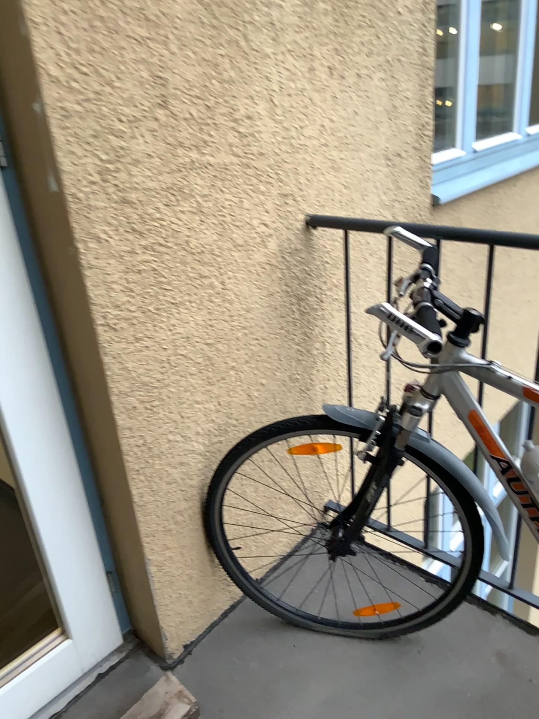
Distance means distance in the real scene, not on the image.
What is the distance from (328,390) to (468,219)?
3.24 feet

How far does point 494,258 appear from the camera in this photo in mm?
2471

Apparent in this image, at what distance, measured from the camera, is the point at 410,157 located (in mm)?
1937

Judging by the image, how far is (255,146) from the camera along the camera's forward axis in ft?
4.68

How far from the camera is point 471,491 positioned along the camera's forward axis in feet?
4.38

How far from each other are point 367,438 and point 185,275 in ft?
1.84

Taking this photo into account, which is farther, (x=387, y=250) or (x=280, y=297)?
(x=387, y=250)

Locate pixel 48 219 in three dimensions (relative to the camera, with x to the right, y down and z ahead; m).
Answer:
(-0.44, -0.26, 1.18)

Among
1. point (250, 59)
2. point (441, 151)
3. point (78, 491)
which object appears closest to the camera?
point (250, 59)

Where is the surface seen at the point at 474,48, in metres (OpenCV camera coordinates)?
(0.87, -1.28, 2.52)

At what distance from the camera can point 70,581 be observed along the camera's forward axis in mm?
1465

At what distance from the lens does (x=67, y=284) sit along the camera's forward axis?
1.20 m

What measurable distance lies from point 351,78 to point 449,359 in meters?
0.91

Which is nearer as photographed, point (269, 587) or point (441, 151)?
point (269, 587)

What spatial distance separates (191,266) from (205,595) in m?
0.92

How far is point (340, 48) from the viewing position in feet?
5.13

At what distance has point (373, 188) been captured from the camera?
1821 millimetres

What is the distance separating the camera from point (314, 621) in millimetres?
1618

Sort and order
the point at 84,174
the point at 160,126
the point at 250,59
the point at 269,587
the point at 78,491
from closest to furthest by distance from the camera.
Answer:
the point at 84,174, the point at 160,126, the point at 250,59, the point at 78,491, the point at 269,587

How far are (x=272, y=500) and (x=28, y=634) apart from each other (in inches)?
31.3

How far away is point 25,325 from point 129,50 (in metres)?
0.57

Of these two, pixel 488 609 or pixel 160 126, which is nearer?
pixel 160 126

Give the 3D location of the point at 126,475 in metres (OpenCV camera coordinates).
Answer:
(-0.33, 0.28, 1.37)
